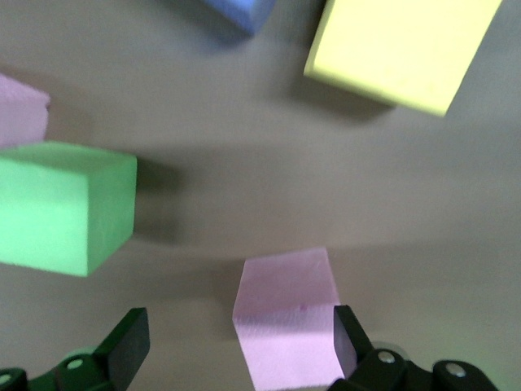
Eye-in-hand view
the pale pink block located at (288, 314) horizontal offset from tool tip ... 2.5cm to the right.
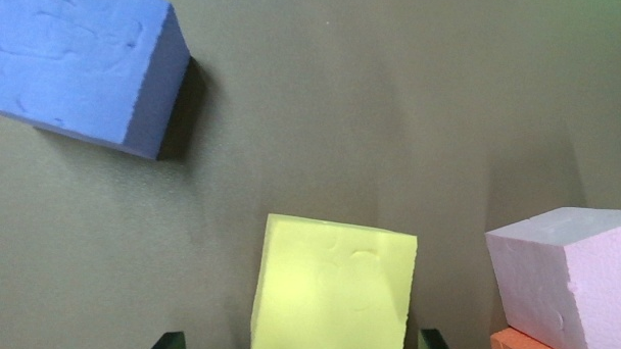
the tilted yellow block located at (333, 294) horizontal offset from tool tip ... 1.3cm to the right.
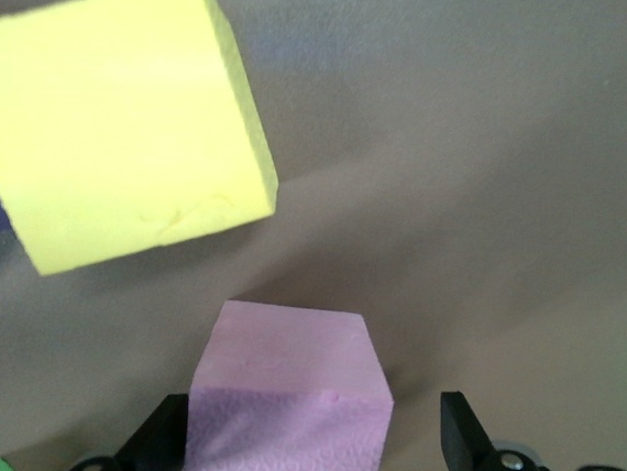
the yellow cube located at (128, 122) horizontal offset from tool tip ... 4.2cm to the left.
